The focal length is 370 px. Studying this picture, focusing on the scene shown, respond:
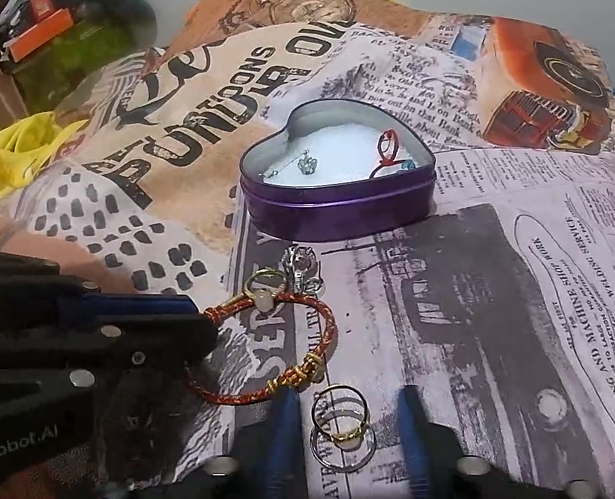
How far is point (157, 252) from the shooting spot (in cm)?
17.3

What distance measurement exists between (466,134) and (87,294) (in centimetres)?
25.8

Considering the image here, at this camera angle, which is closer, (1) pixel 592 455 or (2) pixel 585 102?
(1) pixel 592 455

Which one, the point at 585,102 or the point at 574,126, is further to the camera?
the point at 585,102

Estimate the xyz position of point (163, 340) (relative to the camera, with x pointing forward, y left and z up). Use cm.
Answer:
(11.7, 5.0, -3.0)

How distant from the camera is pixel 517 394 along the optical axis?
0.360ft

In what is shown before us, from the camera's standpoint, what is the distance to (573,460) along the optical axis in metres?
0.086

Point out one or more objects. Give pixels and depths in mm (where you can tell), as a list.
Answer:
- red-and-gold braided bracelet (294, 372)
- purple heart-shaped tin (340, 210): 175 mm
- dark bag (74, 3)

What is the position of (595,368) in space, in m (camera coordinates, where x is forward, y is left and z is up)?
(0.113, -0.121, -0.045)

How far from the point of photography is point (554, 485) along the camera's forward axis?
0.267ft

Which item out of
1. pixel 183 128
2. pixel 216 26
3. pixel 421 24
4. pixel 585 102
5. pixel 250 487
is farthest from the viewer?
pixel 421 24

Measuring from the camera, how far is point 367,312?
0.147 metres

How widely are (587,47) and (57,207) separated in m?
0.794

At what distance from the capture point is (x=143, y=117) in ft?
0.891

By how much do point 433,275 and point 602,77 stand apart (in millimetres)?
602

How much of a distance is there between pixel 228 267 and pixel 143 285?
0.043 meters

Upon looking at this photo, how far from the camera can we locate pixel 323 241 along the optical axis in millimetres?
188

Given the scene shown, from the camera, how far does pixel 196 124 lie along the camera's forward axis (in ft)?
0.781
